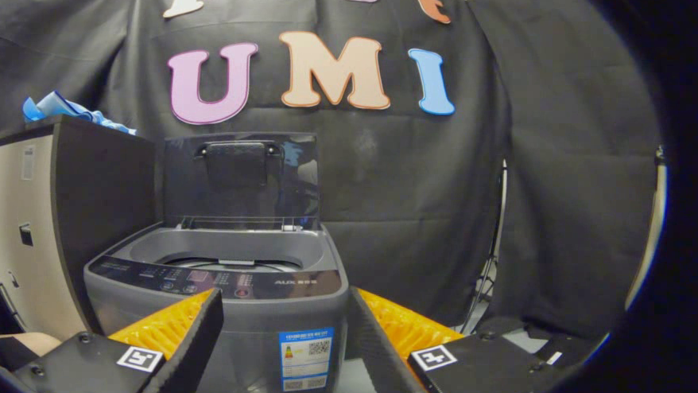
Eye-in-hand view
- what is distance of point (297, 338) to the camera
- 0.240 meters.
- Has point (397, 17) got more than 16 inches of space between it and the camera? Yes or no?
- Yes.
